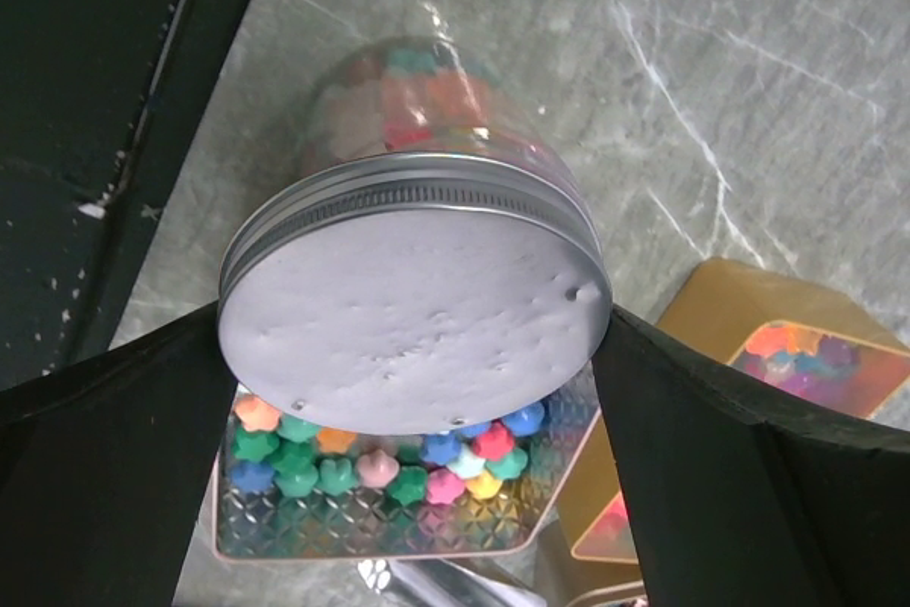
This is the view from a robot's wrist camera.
end effector tip to the ribbed tin @ [319, 524] distance - 23.5 cm
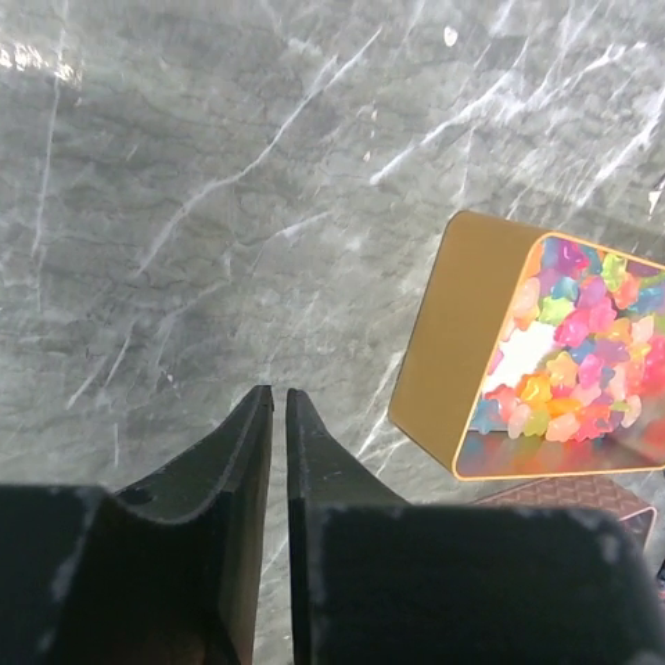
end effector tip to the pastel-star tin @ [470, 333] distance - 11.7 cm
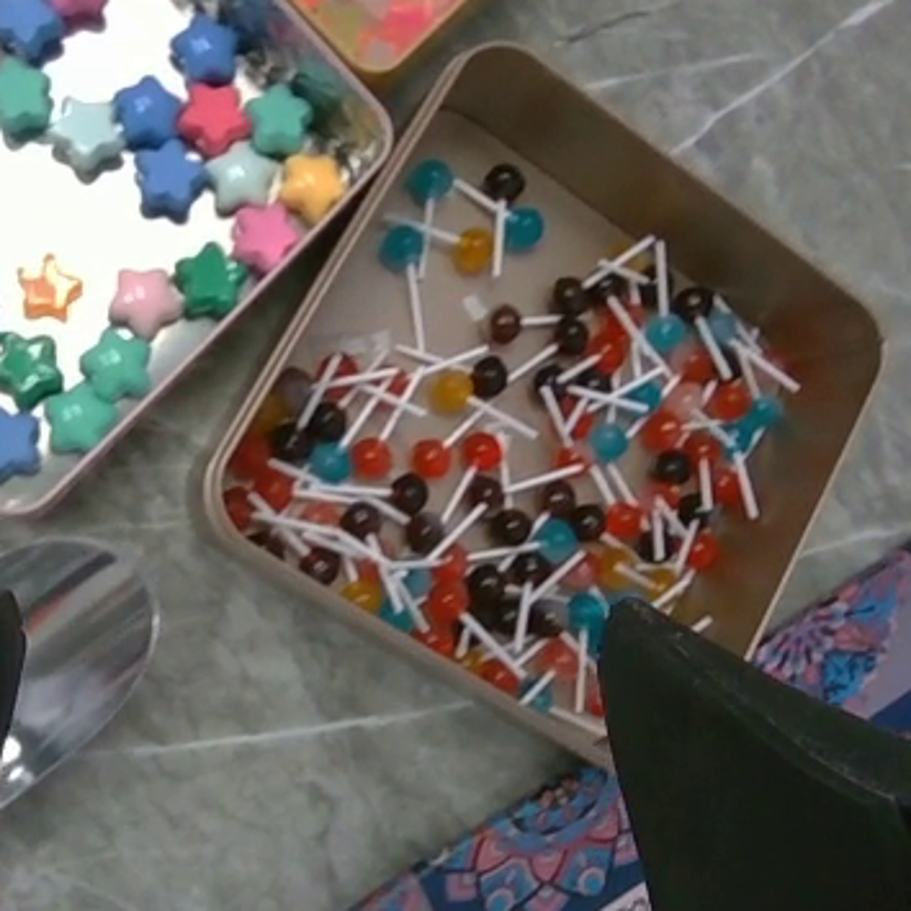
end effector tip to the lollipops @ [526, 436] distance - 23.3 cm
